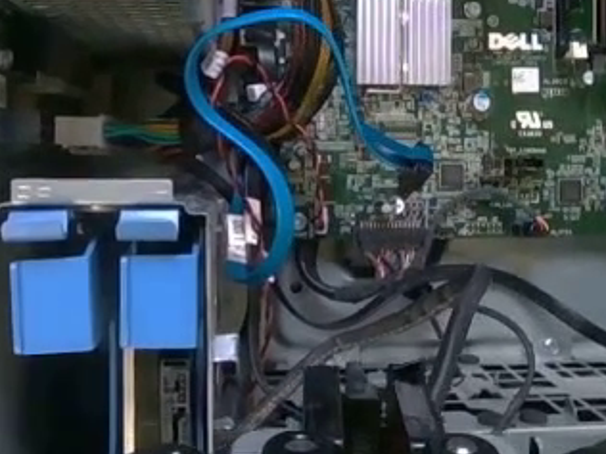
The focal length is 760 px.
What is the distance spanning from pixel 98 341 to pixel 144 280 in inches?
0.91

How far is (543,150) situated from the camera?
14.17 inches

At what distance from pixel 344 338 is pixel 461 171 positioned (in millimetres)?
95

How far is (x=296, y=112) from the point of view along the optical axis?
0.292m

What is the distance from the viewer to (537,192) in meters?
0.362

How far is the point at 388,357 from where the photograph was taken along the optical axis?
0.371 m

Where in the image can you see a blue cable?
[259,158]

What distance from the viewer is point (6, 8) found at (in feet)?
0.711

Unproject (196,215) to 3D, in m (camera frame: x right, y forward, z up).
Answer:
(-0.030, 0.216, 0.003)

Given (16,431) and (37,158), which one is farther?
(16,431)

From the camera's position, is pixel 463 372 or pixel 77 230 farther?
pixel 463 372

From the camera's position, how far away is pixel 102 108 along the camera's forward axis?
1.052ft

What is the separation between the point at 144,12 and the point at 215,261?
0.079 m

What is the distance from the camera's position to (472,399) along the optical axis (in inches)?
12.59

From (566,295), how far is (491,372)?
5.9 centimetres

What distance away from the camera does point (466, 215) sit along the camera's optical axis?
35.9 cm

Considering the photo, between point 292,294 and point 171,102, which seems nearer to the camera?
point 171,102

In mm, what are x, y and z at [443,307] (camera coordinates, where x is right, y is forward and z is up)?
(66, 361, -37)
